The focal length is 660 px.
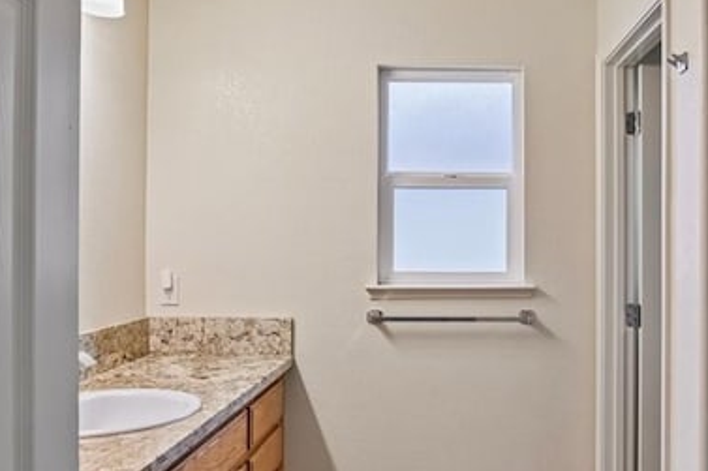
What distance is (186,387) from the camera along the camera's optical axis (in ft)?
6.97

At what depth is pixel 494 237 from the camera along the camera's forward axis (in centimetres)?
263

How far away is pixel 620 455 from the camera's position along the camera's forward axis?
2398mm

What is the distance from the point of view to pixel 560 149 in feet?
8.23

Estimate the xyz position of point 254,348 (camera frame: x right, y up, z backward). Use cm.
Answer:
(-38, -44, -264)

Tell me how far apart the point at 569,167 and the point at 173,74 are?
160 cm

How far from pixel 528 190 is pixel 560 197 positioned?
130mm

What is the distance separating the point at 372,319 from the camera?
2581 millimetres

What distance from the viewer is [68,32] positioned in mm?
839

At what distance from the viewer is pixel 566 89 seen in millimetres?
2504

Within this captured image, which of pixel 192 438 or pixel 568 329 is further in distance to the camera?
pixel 568 329

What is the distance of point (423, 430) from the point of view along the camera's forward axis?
2.58m

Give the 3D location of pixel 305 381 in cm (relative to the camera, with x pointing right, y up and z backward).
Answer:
(-18, -57, -262)

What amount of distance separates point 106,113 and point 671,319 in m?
1.96

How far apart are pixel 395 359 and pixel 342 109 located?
1004mm

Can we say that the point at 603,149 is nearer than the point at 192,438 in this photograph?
No

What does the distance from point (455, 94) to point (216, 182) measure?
101cm

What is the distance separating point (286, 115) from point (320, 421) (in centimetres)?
121

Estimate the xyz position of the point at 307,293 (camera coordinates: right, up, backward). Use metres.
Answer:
(-0.17, -0.23, -2.63)

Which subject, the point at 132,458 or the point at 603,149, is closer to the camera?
the point at 132,458

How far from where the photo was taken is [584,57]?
249 cm
